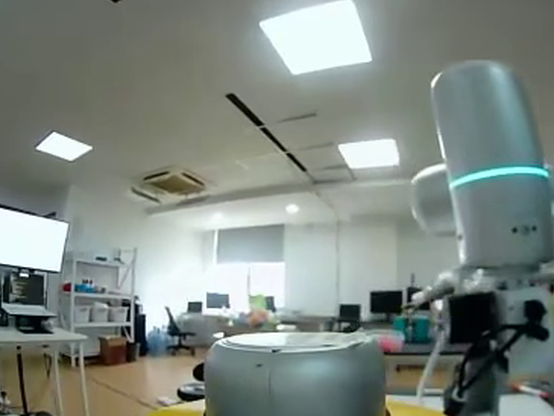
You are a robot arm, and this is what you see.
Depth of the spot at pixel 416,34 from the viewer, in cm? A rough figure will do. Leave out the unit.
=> 177
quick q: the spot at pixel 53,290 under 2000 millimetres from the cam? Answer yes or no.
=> no
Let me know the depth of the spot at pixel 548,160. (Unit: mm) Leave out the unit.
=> 2779
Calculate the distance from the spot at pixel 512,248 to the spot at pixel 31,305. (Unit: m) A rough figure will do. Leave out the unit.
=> 2.38
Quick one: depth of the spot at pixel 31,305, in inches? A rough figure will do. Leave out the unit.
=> 63
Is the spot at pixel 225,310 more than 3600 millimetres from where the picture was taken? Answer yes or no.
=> yes
